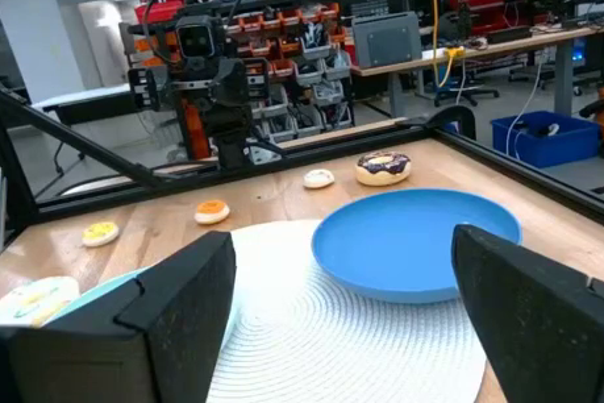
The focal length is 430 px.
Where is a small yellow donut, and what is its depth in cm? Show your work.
Pixel: (213, 211)
Edge pixels: (196, 212), (229, 212)
Size in pixels = 229 - 196 = 33 px
Actual size ≈ 4.8 cm
Depth = focal length × actual size / size in pixels = 430 × 4.8 / 33 = 62.5 cm
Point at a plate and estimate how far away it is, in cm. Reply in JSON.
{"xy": [383, 239], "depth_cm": 45.0}
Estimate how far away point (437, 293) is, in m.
0.326
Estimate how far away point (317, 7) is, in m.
2.279
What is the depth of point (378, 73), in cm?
229.8
